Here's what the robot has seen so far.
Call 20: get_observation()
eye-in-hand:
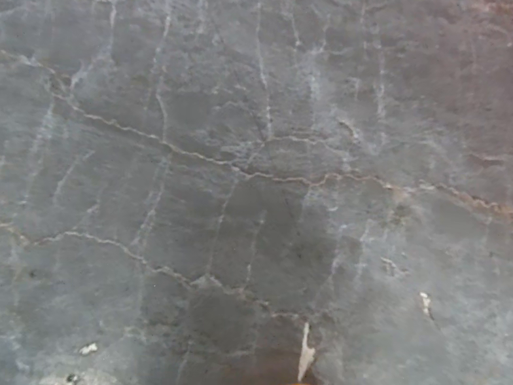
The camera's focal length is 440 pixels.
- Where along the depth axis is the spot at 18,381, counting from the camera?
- 0.125 metres
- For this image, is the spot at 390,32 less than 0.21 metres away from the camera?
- Yes
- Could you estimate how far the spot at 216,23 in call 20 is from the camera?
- 0.128 metres
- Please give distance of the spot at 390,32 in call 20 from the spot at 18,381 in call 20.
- 0.140 metres
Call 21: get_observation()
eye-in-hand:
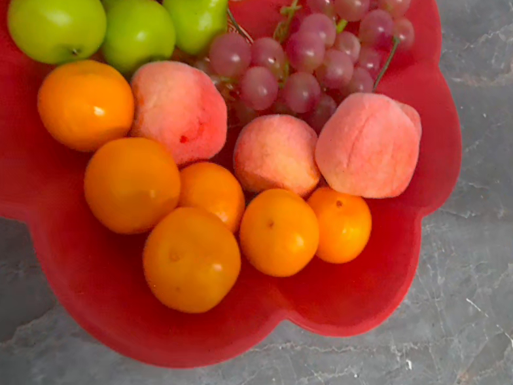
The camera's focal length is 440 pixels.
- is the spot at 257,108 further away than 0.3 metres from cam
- No
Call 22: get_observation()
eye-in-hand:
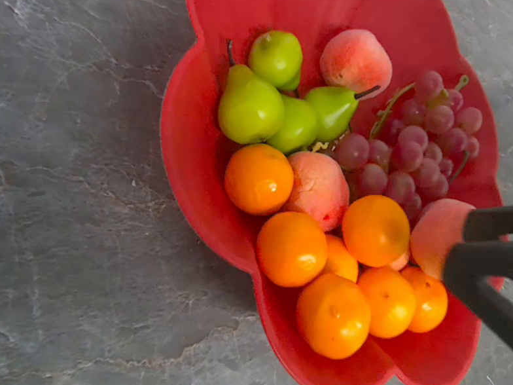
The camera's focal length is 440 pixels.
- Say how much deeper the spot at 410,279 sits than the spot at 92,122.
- 0.037 metres
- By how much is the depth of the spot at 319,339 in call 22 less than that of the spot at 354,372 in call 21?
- 0.045 metres
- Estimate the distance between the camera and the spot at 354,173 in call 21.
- 0.170 metres
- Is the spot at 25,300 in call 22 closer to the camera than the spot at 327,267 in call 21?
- Yes
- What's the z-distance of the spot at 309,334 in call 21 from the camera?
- 0.222 metres
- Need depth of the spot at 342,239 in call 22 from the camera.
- 0.226 metres
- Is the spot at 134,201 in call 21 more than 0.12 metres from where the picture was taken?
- Yes
